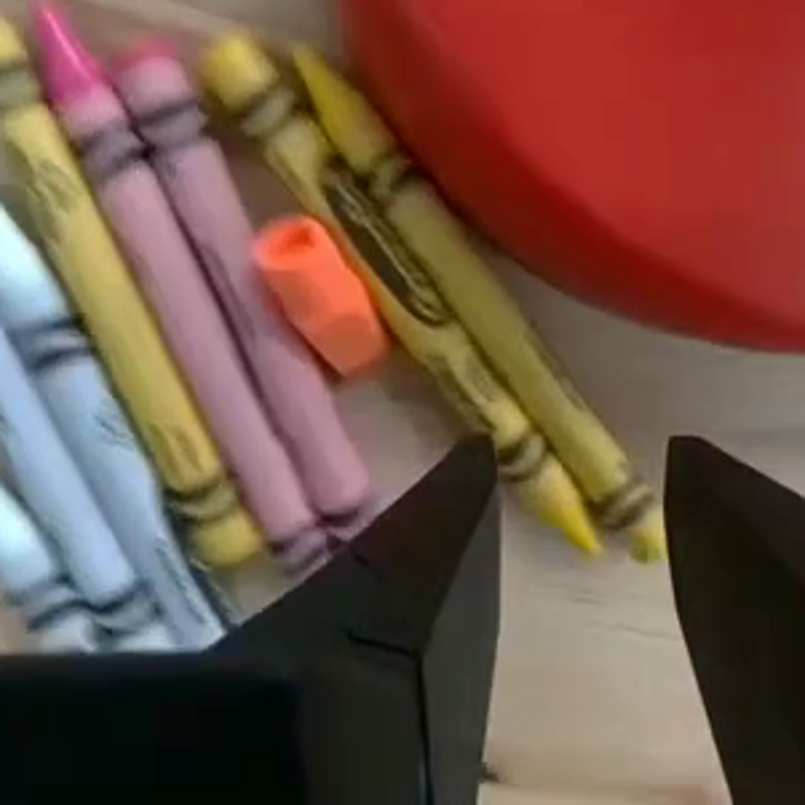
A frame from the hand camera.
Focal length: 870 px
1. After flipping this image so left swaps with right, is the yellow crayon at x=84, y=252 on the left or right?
right
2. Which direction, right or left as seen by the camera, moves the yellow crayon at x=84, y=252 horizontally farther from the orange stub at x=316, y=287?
left
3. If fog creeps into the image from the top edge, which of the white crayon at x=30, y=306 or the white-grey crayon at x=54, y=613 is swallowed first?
the white crayon
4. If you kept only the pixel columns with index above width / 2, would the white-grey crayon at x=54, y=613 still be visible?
no
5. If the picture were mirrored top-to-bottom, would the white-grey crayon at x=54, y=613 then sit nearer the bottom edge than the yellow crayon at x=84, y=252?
no
